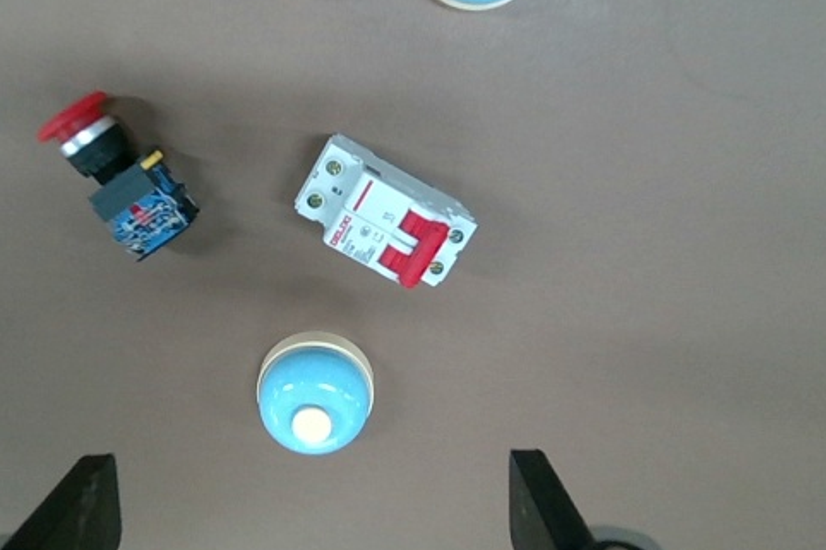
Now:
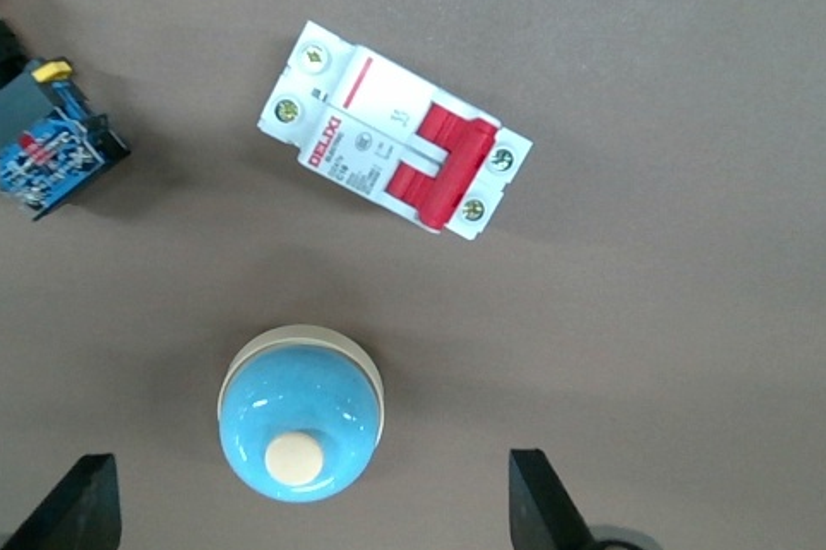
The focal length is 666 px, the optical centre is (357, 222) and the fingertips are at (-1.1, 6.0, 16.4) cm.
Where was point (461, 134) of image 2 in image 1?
[426, 230]
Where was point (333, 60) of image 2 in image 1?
[347, 169]
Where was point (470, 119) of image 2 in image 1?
[432, 220]
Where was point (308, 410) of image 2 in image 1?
[321, 392]
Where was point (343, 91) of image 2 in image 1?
[353, 199]
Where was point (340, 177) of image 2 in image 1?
[349, 252]
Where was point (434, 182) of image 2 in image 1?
[409, 258]
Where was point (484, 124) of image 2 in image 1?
[440, 224]
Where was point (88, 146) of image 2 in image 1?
[176, 212]
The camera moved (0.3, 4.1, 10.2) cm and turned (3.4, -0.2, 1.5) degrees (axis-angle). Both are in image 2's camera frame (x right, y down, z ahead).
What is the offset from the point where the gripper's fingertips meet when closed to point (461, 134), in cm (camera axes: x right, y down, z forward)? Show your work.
In image 1: (426, 230)
Lens distortion: small
Corrected for the turn = (426, 230) rotated by (-3.4, 0.2, -1.5) degrees = (429, 268)
Parallax in y = 268 - 134 = 134 px
Pixels from centre = 268 - 222 = 46 px
Depth = (focal length * move down - pixels from centre * move ahead) / parallax = (666 * 4.1 - 46 * 10.2) / 134 = (2730.6 - 469.2) / 134 = 2261.4 / 134 = 16.9 cm
Right of the camera = (x - centre x) * depth / focal length = (461 - 357) * 16.9 / 666 = 2.6 cm
Down from the camera = (y - centre y) * depth / focal length = (134 - 222) * 16.9 / 666 = -2.2 cm
From the fingertips = (right, down, depth) - fingertips = (2.6, -2.2, 16.9) - (-1.1, 6.0, 16.4) = (3.7, -8.2, 0.5) cm
Between the fingers? no
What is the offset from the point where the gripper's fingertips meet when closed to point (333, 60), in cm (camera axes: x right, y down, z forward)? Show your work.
In image 1: (347, 169)
Lens distortion: small
Corrected for the turn = (347, 169) rotated by (-3.4, 0.2, -1.5) degrees = (348, 209)
Parallax in y = 209 - 60 = 149 px
Pixels from centre = 209 - 222 = -13 px
Depth = (focal length * move down - pixels from centre * move ahead) / parallax = (666 * 4.1 - (-13) * 10.2) / 149 = (2730.6 - (-132.6)) / 149 = 2863.2 / 149 = 19.2 cm
Right of the camera = (x - centre x) * depth / focal length = (333 - 357) * 19.2 / 666 = -0.7 cm
Down from the camera = (y - centre y) * depth / focal length = (60 - 222) * 19.2 / 666 = -4.7 cm
From the fingertips = (right, down, depth) - fingertips = (-0.7, -4.7, 19.2) - (-1.1, 6.0, 16.4) = (0.4, -10.7, 2.8) cm
Between the fingers? no
